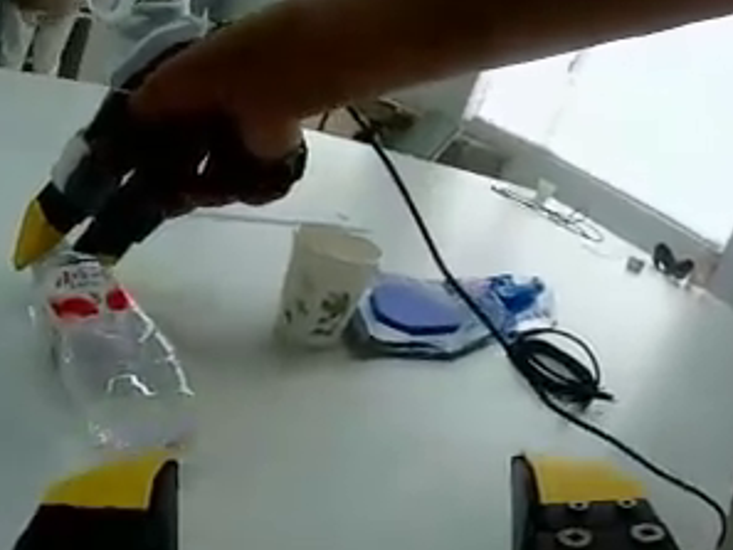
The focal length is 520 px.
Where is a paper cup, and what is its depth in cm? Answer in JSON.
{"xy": [334, 265], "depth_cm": 36.4}
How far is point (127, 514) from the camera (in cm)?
8.0
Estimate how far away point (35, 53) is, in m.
2.098
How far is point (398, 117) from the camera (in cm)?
319.2
